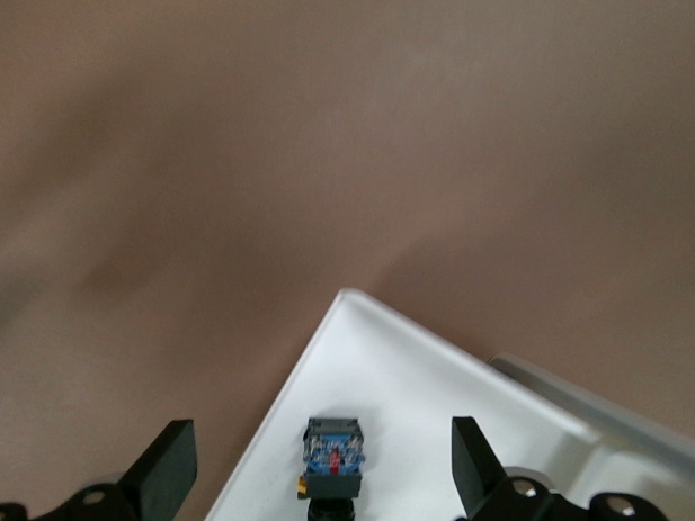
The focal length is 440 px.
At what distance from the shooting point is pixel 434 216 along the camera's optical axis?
361 millimetres

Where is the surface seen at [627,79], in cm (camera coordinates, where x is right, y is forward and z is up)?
(24.0, 37.0, 15.6)

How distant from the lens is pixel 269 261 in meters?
0.35

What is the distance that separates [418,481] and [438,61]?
320 mm

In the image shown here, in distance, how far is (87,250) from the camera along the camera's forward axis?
34.2 cm

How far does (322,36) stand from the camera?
0.35 meters

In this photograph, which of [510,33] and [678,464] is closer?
[678,464]

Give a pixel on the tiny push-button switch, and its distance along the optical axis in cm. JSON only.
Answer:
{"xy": [332, 463], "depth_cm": 25.5}

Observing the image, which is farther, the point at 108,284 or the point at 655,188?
the point at 655,188

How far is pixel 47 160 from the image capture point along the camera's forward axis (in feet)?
1.11

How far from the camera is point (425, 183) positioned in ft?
1.18

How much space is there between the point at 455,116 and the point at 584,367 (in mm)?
242

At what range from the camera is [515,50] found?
363 mm

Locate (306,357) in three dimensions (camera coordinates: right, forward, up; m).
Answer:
(-0.025, 0.268, -0.060)

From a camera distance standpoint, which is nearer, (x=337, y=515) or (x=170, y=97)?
(x=337, y=515)

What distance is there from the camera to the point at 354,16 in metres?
0.35

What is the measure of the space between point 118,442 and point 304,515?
0.562ft

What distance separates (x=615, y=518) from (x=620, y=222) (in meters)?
0.34
